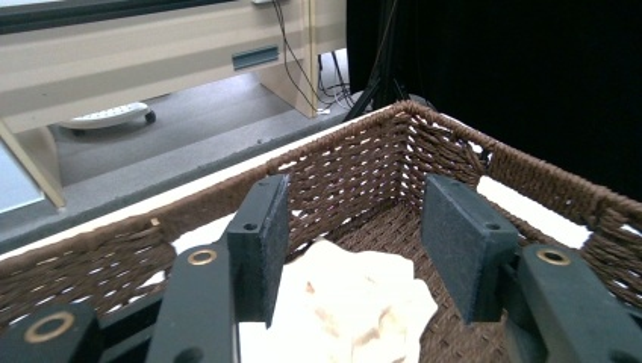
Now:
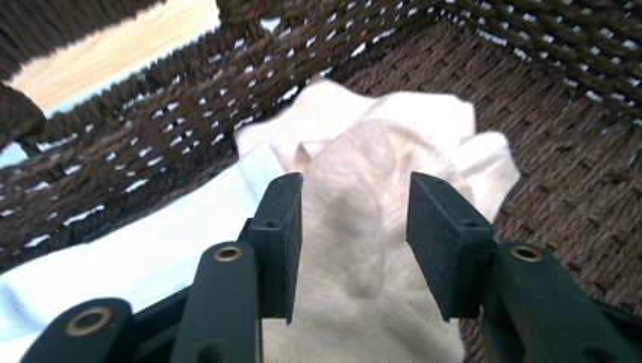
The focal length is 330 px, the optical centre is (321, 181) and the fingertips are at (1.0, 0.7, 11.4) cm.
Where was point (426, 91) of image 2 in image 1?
[386, 250]
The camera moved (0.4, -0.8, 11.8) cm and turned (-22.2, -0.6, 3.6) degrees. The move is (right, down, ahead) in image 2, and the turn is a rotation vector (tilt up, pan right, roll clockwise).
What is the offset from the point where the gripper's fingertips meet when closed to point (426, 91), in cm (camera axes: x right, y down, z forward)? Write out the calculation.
Match in image 1: (386, 250)
Lens distortion: small
Without the rotation = (386, 250) rotated by (22.2, 0.6, -3.6) degrees = (390, 116)
Disparity in x = 390 - 426 = -36 px
Pixels from centre = 390 - 321 = 69 px
Depth = (focal length * move right - pixels from centre * move ahead) / disparity = (330 * 0.4 - 69 * 11.8) / (-36) = (132 - 814.2) / (-36) = -682.2 / (-36) = 19.0 cm
Right of the camera = (x - centre x) * depth / focal length = (426 - 321) * 19.0 / 330 = 6.0 cm
Down from the camera = (y - centre y) * depth / focal length = (91 - 181) * 19.0 / 330 = -5.2 cm
From the fingertips = (right, down, depth) - fingertips = (6.0, -5.2, 19.0) - (1.0, 0.7, 11.4) = (5.0, -5.9, 7.6) cm
Is that point where the fingertips would close? no
